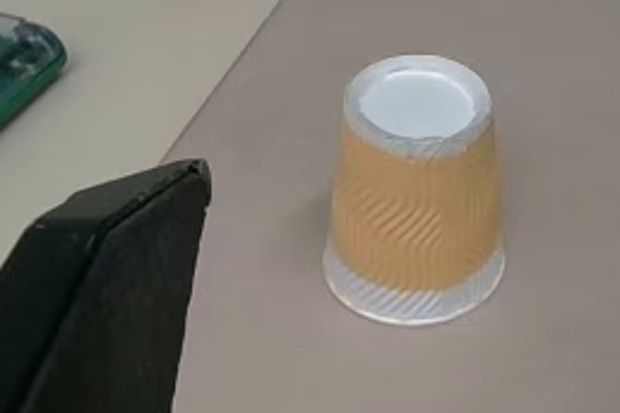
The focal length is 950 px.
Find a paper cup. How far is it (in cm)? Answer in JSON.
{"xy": [412, 253], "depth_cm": 35.3}
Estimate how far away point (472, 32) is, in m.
0.517
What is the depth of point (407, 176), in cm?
34.3
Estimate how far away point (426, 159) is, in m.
0.340
